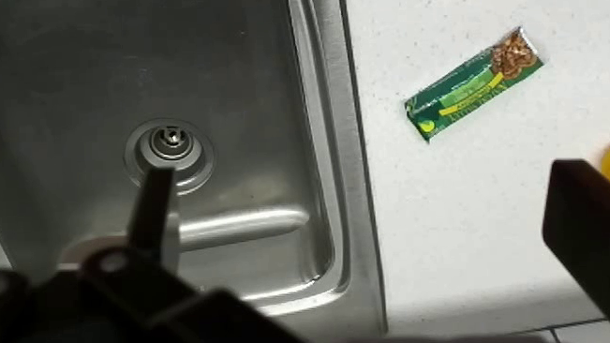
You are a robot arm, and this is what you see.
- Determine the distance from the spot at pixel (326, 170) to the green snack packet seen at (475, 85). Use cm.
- 16.9 cm.
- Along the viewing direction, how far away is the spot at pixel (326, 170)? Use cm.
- 71.7 cm.
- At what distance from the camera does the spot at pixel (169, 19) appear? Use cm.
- 73.3 cm.
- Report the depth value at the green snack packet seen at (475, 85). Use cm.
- 67.4 cm.
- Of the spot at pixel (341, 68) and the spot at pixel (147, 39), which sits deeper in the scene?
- The spot at pixel (147, 39).
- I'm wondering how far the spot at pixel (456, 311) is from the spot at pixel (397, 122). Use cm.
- 28.7 cm.
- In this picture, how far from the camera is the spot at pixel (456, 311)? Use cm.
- 85.9 cm.
